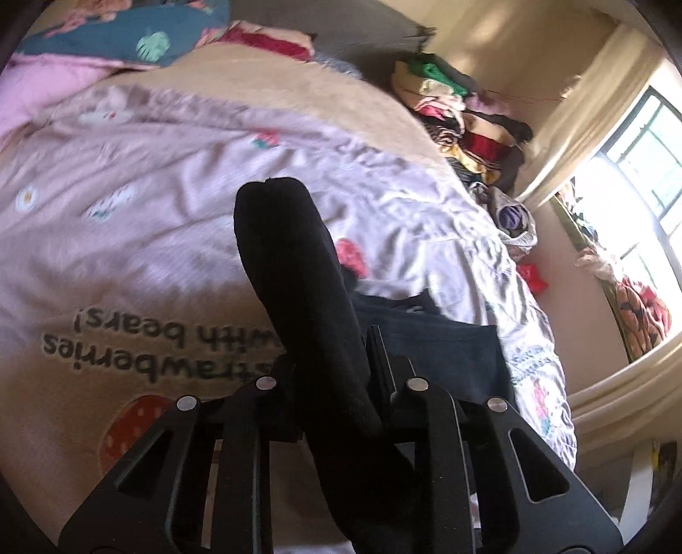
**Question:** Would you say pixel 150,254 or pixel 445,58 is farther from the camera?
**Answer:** Between pixel 150,254 and pixel 445,58, the greater distance from the camera belongs to pixel 445,58.

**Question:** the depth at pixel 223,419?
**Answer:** In this image, the depth of pixel 223,419 is roughly 0.064m.

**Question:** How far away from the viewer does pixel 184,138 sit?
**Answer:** Pixel 184,138 has a depth from the camera of 0.286m.

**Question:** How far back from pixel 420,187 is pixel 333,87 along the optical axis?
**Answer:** In this image, pixel 333,87 is behind pixel 420,187 by roughly 0.325m.

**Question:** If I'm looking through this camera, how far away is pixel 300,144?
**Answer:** From the viewpoint of this photo, pixel 300,144 is 0.412m away.

